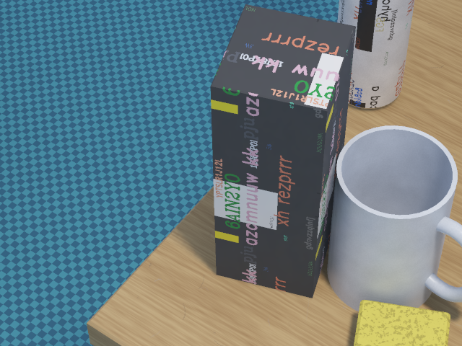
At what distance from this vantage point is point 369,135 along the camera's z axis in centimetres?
76.9

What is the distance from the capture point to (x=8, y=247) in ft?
5.634

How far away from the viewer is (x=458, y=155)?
35.31 inches

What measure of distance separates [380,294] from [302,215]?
0.273 feet

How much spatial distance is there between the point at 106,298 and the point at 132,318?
86.2 cm

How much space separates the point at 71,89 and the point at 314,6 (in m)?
0.430

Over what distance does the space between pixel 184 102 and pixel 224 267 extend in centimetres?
108.4

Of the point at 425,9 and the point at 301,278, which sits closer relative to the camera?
the point at 301,278

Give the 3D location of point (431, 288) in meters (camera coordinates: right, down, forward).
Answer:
(0.130, 0.075, 0.792)

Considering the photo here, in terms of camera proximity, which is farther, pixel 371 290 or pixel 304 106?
pixel 371 290

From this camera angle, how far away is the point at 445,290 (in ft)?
2.577

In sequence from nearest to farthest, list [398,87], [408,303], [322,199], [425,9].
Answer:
[322,199]
[408,303]
[398,87]
[425,9]

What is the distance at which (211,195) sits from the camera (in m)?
0.875

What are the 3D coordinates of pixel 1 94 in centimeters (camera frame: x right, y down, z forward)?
(-35.8, -12.2, 190.2)

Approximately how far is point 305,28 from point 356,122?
0.710ft

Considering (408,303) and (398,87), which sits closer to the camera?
(408,303)

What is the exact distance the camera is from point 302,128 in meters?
0.689

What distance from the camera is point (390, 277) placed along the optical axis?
77.3cm

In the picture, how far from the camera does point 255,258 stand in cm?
80.2

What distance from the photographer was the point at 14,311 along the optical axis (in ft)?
5.414

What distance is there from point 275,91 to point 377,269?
6.02 inches

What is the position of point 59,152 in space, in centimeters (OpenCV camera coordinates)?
(-25.7, -3.1, 182.7)

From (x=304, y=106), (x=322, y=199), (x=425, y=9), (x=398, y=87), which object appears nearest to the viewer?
(x=304, y=106)
